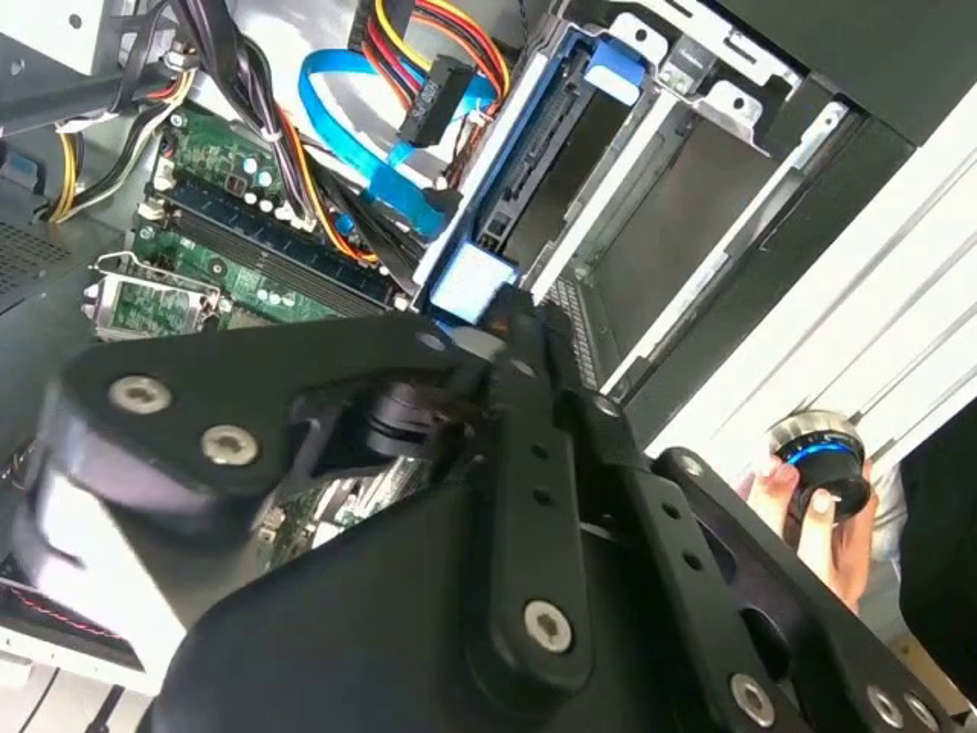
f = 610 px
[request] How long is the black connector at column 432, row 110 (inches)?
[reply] around 1.0 in
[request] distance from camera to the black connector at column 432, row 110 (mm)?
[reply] around 160 mm
